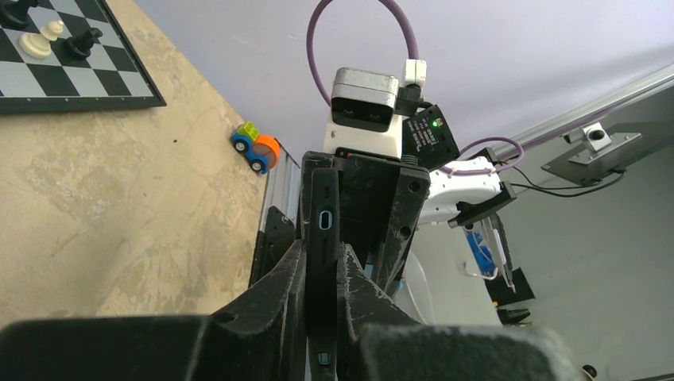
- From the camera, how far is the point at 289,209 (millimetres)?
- Close to 712 millimetres.
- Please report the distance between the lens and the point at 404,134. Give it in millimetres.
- 311 millimetres.
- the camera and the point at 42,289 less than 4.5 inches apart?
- nope
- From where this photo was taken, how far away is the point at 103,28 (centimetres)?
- Approximately 43.7 centimetres.
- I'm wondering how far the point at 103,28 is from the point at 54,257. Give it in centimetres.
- Somewhere around 30.8 centimetres.
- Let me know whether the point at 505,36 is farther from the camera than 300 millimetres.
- yep
